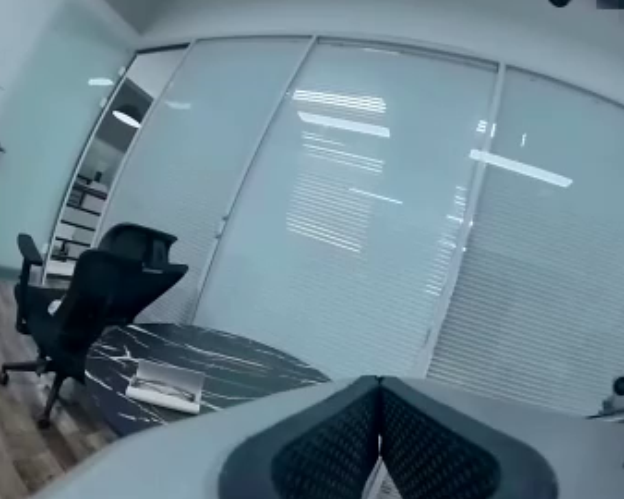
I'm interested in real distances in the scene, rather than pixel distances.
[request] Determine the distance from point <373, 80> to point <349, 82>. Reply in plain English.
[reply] The estimated distance from point <349, 82> to point <373, 80> is 0.13 metres.
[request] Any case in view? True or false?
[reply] true
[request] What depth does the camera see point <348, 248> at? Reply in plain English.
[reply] Point <348, 248> sits 1.16 metres from the camera.
